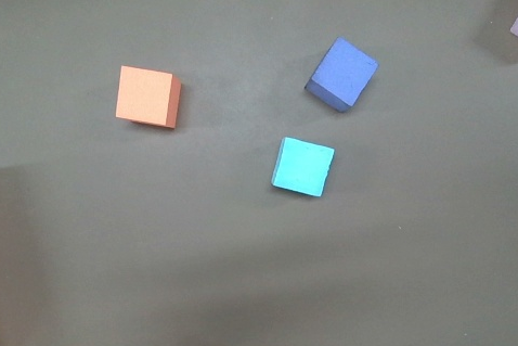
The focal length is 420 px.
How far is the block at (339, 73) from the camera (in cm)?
49.6
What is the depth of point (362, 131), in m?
0.555
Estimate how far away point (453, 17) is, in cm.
53.5
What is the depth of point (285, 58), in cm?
54.0
